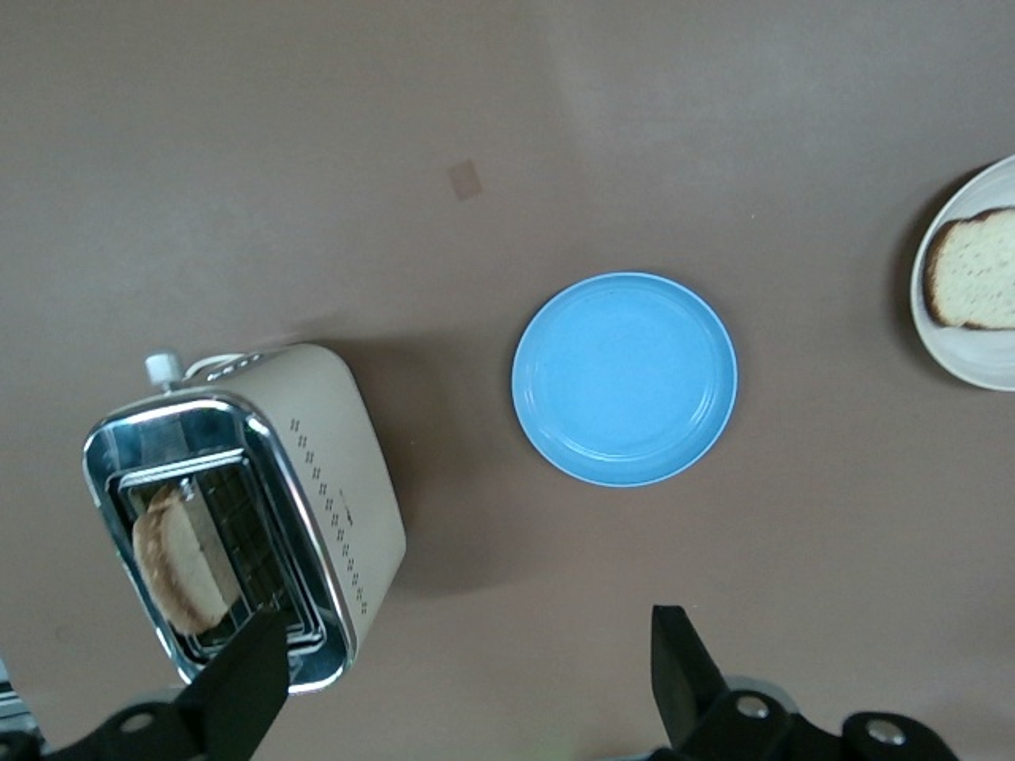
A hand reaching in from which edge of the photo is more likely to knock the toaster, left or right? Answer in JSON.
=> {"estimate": "left"}
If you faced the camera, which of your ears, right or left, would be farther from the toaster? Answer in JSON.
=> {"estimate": "left"}
